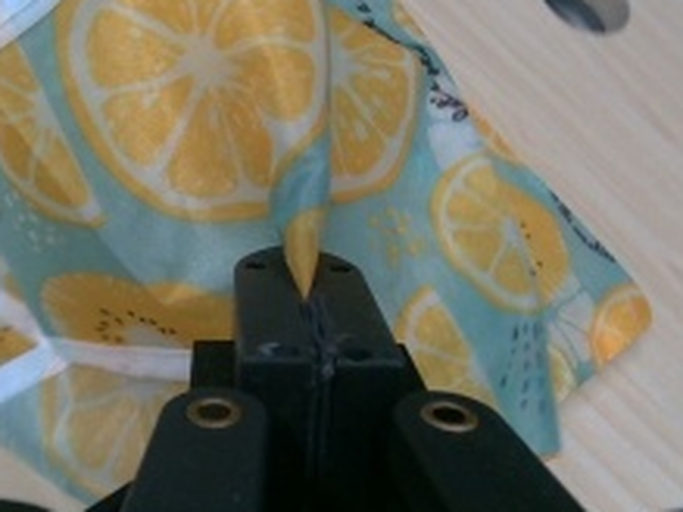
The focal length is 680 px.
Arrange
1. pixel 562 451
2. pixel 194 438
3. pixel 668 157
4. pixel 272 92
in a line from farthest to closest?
pixel 668 157 → pixel 562 451 → pixel 272 92 → pixel 194 438

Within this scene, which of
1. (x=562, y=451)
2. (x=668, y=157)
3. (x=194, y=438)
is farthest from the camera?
(x=668, y=157)

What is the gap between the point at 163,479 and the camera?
2.37 inches

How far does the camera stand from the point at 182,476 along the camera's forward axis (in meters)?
0.061

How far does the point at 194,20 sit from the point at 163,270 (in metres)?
0.051

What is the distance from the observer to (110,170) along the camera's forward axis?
0.452 ft

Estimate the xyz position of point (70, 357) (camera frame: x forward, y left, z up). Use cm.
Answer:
(17.1, 7.2, -2.7)

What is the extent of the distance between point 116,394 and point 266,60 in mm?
99

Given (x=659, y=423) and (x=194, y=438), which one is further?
(x=659, y=423)

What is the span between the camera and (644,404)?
0.262 metres

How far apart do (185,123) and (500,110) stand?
7.94 inches

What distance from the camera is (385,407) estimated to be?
0.264 feet

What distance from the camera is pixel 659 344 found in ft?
0.905

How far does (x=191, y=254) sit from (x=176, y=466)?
76 millimetres

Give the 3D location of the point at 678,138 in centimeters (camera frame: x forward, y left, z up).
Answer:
(32.8, -14.6, 5.2)

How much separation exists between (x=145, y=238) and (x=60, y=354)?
5.5 cm

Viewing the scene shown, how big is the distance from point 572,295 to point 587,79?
0.117m

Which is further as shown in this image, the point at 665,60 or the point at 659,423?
the point at 665,60

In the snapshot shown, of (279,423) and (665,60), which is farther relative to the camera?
(665,60)

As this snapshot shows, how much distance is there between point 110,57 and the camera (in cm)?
13.3

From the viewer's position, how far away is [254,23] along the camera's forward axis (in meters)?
0.118

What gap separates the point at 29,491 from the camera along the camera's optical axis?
0.179m

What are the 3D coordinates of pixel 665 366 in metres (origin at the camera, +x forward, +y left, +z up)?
(0.272, -0.117, -0.041)
